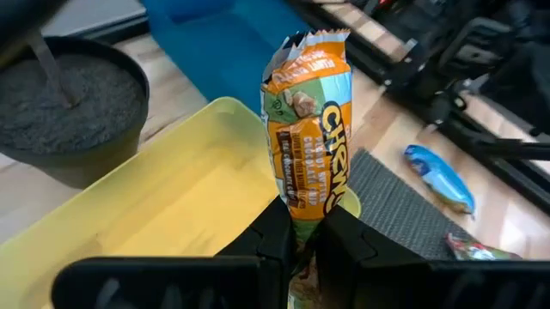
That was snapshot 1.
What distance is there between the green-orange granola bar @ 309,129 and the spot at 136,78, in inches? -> 9.1 in
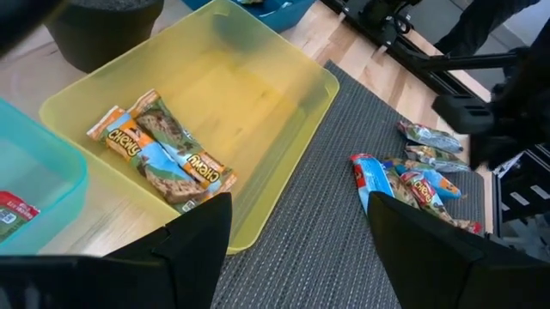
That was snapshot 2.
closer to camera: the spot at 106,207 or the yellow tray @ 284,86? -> the spot at 106,207
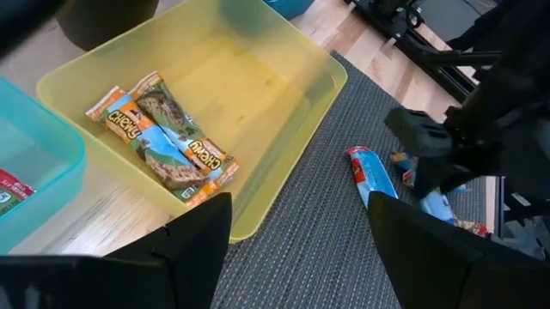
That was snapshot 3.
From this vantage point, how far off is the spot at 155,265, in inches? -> 2.2 in
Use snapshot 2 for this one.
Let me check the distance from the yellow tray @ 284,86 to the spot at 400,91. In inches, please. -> 10.6 in
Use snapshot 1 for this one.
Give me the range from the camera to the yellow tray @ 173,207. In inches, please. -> 11.3 in
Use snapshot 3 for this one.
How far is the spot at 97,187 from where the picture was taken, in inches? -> 9.4 in
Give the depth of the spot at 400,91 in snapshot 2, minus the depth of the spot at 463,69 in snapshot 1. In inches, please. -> 9.6 in
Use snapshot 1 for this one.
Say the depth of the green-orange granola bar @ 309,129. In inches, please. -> 3.0 in
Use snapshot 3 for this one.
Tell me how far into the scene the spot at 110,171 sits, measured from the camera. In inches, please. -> 9.5 in
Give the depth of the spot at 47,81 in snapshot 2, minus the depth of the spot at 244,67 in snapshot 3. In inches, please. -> -3.6 in
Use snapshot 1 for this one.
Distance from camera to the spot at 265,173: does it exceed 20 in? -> no
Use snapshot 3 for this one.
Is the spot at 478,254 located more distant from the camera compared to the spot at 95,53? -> no
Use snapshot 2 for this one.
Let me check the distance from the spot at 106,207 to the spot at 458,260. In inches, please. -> 10.5 in
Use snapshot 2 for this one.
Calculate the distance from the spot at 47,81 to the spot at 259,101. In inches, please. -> 9.0 in
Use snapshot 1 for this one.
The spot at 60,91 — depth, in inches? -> 8.3 in
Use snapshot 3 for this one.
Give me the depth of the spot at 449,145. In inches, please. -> 9.3 in
